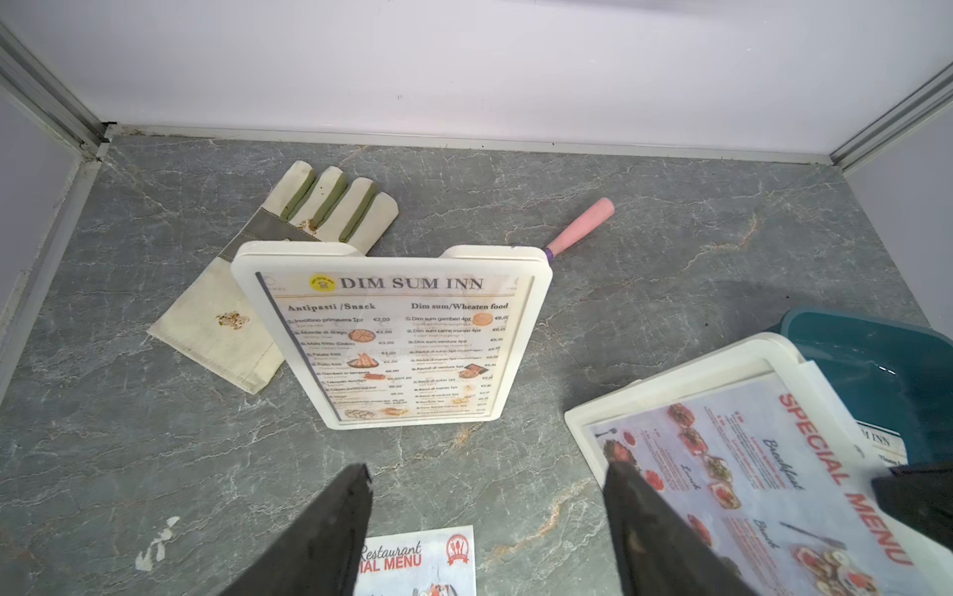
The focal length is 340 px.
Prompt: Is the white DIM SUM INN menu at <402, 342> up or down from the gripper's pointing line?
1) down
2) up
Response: 1

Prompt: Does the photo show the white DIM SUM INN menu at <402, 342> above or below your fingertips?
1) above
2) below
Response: 1

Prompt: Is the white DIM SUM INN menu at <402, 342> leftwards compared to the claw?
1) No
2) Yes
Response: 2

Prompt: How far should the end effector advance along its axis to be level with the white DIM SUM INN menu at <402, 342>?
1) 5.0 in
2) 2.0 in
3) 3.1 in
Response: 1

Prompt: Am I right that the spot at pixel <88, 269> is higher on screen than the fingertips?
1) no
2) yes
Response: 2

